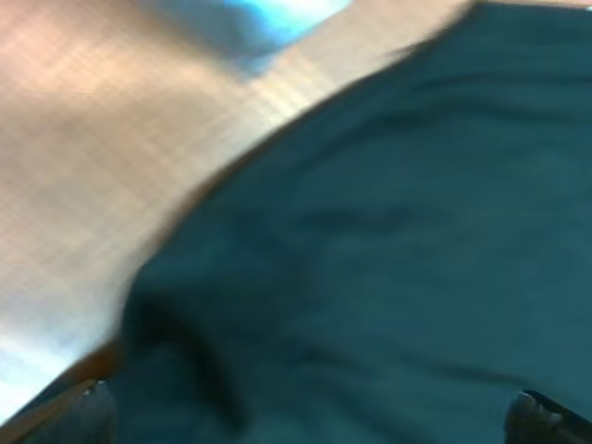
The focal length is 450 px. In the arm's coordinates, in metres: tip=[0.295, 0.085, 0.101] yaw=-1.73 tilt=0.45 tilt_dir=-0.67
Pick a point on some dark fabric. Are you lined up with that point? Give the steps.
Dark fabric: at (449, 248)
Going straight down, the gripper lands at: (254, 308)
Offset right in the picture ≈ 0.095 m
Offset up in the picture ≈ 0.027 m
Picture right, in the arm's axes = (cos(yaw), sin(yaw)) = (cos(-1.73), sin(-1.73)) = (-0.159, -0.987)
Picture up, in the arm's axes = (-sin(yaw), cos(yaw)) = (0.987, -0.159)
Move = offset right × picture right + offset up × picture up = 0.095 × (-0.159, -0.987) + 0.027 × (0.987, -0.159) = (0.012, -0.098) m
Target = tip + move = (0.295, 0.085) + (0.012, -0.098) = (0.307, -0.013) m
Distance to move = √(0.012² + (-0.098)²) = 0.099 m
Lined up (within 0.02 m)? 0.099 ≥ 0.02, so no
